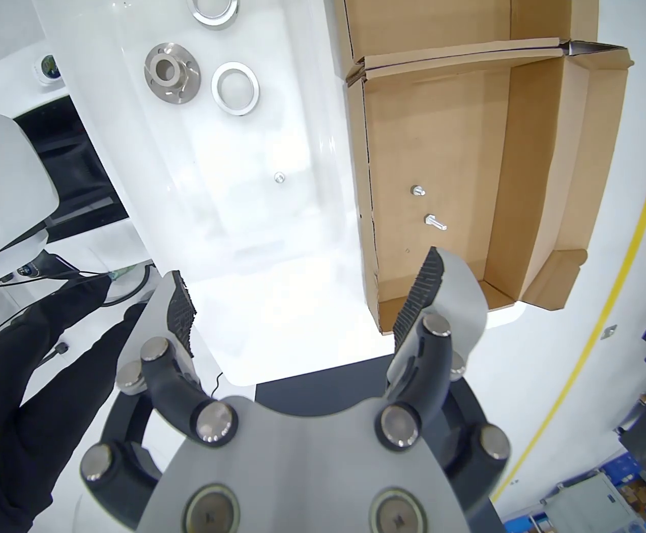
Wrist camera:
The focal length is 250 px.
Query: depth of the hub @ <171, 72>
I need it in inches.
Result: Roughly 8.6in.
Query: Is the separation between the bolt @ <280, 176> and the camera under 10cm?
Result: no
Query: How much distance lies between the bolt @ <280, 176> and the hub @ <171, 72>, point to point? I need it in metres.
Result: Estimated: 0.148m.
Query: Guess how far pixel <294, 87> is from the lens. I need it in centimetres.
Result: It's roughly 25.4cm from the lens.
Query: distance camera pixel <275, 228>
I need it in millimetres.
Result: 330mm.
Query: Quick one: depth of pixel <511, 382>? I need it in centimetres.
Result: The depth is 191.3cm.
